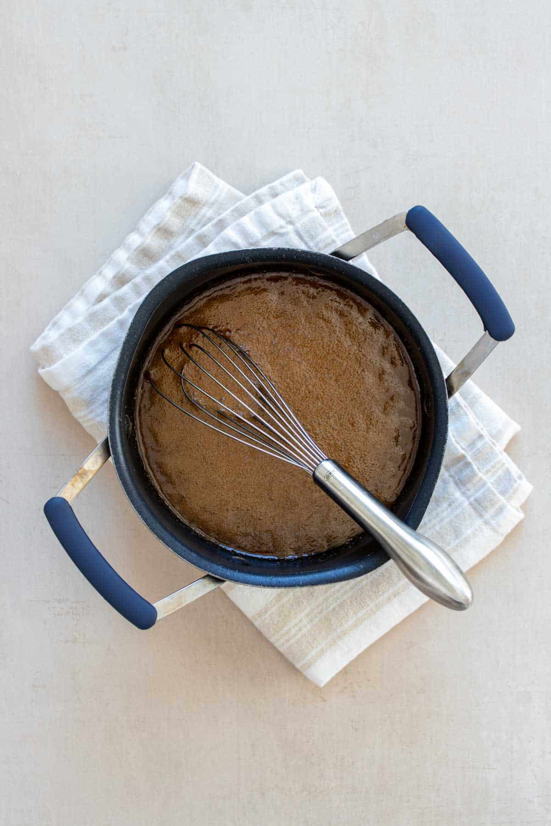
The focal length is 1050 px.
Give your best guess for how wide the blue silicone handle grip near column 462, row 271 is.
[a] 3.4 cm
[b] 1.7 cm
b
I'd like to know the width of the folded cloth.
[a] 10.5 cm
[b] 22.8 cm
b
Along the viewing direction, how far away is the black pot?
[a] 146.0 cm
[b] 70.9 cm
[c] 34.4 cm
b
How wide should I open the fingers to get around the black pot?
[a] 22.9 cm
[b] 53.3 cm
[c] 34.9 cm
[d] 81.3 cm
a
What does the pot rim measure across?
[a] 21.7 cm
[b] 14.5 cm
a
